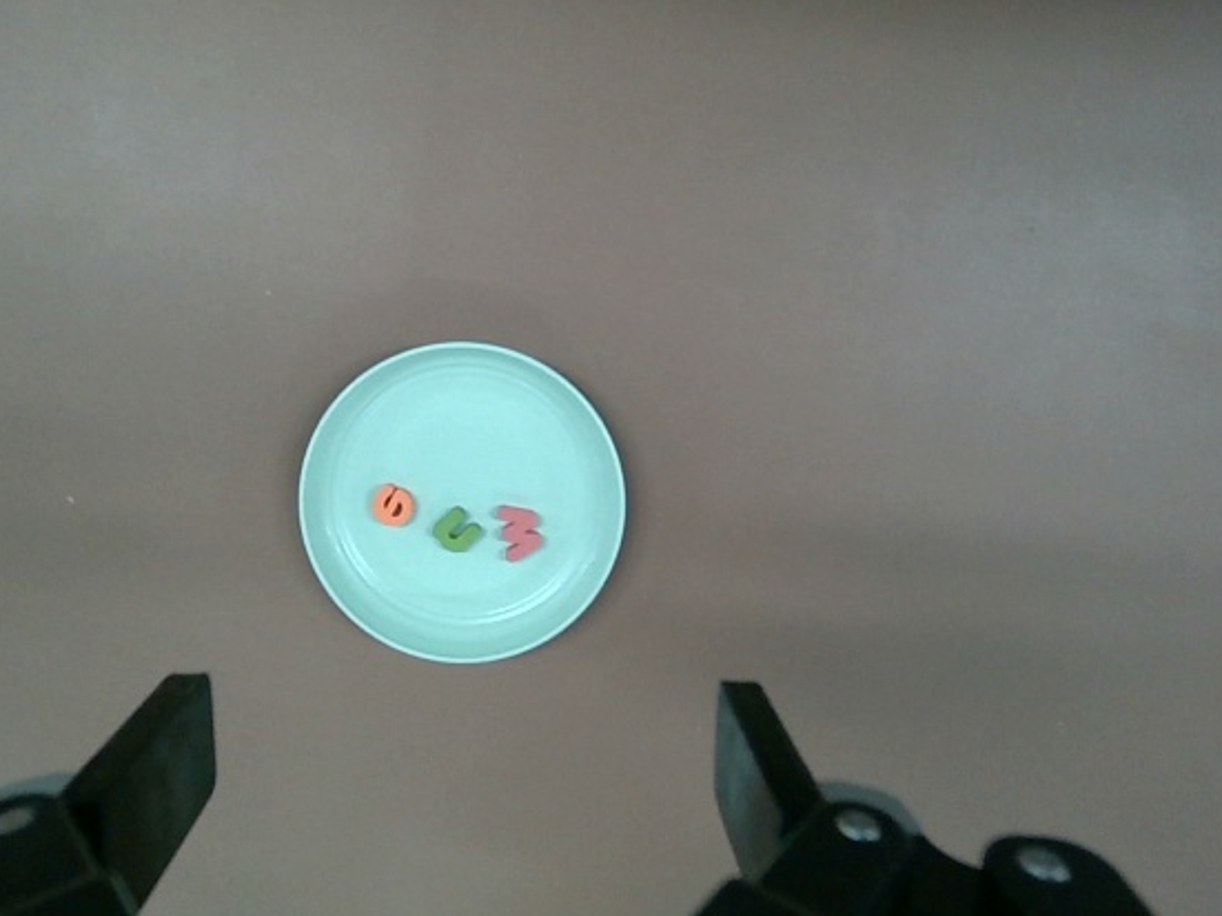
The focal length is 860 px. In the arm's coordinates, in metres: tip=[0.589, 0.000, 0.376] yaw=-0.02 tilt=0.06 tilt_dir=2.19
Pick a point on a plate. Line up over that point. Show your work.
Plate: at (471, 426)
Spot straight below the gripper: (529, 444)
Error right in the picture ≈ -0.035 m
Error up in the picture ≈ 0.011 m
Picture right, in the arm's axes = (cos(yaw), sin(yaw)) = (cos(-0.02), sin(-0.02)) = (1.000, -0.020)
Picture up, in the arm's axes = (-sin(yaw), cos(yaw)) = (0.020, 1.000)
Move = error right × picture right + error up × picture up = -0.035 × (1.000, -0.020) + 0.011 × (0.020, 1.000) = (-0.035, 0.012) m
New position = tip + move = (0.589, 0.000) + (-0.035, 0.012) = (0.554, 0.012) m
Length of the move = √((-0.035)² + 0.012²) = 0.037 m
Lined up before the move (within 0.02 m)? 0.037 ≥ 0.02, so no
